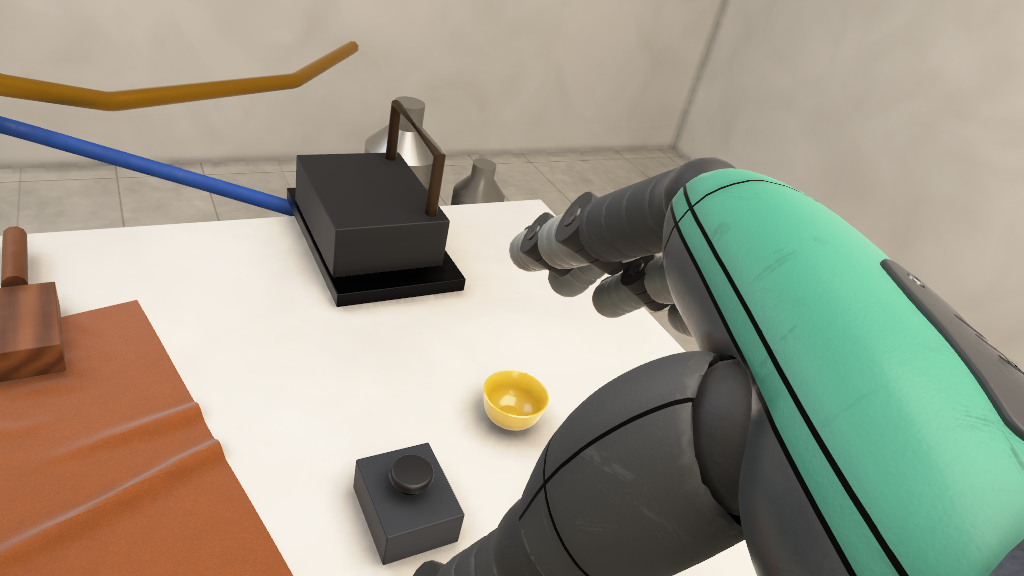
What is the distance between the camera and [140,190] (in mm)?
2577

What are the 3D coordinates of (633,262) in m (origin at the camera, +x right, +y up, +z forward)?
(0.039, 0.008, 0.224)

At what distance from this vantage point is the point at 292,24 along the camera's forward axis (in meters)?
2.671

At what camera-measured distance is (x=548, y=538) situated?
0.366ft

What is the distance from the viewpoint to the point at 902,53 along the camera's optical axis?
2800mm

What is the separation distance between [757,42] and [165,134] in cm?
270.1

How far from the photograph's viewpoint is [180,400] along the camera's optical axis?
2.884 feet

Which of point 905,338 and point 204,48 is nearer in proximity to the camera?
point 905,338

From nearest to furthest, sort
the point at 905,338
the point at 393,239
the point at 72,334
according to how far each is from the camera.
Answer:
the point at 905,338, the point at 72,334, the point at 393,239

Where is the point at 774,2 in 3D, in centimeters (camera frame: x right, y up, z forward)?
(123.8, 134.6, 329.6)

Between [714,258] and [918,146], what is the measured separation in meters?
3.162

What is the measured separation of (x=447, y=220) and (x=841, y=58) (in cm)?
258.8

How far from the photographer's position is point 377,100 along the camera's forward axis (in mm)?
3014

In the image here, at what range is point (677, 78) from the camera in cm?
371.8

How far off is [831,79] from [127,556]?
3213 millimetres

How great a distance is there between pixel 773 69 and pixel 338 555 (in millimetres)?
3251

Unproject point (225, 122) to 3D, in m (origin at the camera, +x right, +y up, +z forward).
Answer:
(-1.138, 0.657, 2.776)

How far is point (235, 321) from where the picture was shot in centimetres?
101.8

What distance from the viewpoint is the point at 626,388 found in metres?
0.104

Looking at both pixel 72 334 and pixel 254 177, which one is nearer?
pixel 72 334

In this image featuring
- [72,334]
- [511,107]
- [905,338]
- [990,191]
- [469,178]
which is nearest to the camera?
[905,338]

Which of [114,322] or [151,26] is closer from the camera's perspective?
[114,322]

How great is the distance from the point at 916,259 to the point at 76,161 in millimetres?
3303
